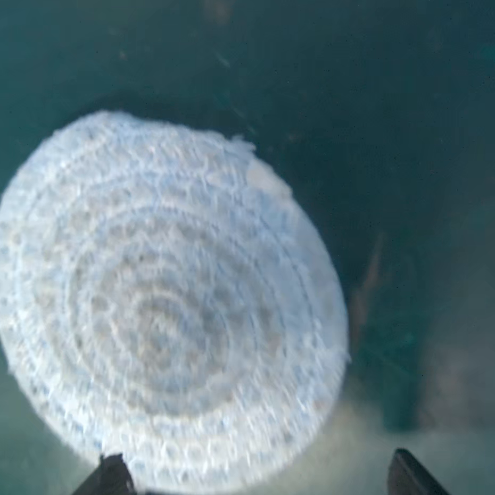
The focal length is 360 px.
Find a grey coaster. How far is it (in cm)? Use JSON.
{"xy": [167, 294], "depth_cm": 9.7}
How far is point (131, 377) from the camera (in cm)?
10.7
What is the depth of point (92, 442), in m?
0.116
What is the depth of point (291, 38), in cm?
8.2
